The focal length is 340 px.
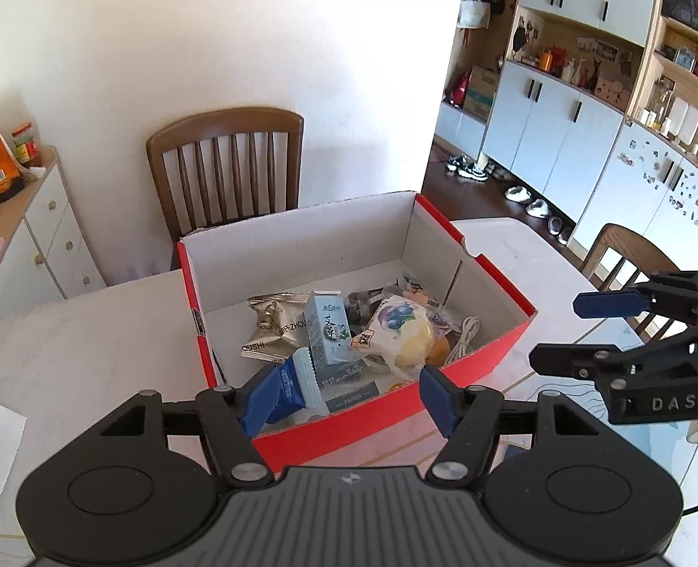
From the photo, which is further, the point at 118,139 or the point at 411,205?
the point at 118,139

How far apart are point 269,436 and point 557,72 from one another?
269.3 centimetres

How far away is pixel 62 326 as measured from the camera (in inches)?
12.84

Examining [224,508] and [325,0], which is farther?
[325,0]

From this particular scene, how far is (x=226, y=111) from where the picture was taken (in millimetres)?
820

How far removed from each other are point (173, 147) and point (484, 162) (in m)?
2.37

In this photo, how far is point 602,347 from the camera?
0.13 meters

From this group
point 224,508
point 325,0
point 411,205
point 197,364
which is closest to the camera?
point 224,508

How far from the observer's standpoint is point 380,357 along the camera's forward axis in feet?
0.91

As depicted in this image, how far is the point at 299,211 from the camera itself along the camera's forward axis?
345 millimetres

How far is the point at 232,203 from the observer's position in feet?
3.37

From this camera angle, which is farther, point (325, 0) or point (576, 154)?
point (576, 154)

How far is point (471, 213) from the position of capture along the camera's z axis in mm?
2114

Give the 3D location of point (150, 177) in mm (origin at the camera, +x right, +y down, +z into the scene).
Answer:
(-594, -318, 861)

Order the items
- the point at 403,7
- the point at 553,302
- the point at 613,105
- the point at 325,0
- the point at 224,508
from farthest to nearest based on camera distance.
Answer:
the point at 613,105 > the point at 403,7 > the point at 325,0 > the point at 553,302 > the point at 224,508

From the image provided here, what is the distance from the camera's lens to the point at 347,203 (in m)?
0.37

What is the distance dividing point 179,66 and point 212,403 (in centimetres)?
94.7

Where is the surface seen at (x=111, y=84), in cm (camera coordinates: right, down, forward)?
(-62.4, -52.7, 61.7)

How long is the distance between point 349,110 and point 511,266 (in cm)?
78.1

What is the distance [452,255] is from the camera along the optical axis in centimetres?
36.8

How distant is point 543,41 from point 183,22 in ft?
8.19

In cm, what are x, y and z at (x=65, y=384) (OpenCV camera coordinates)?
(-32.3, 11.3, 27.5)

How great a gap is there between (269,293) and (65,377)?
10.95 inches
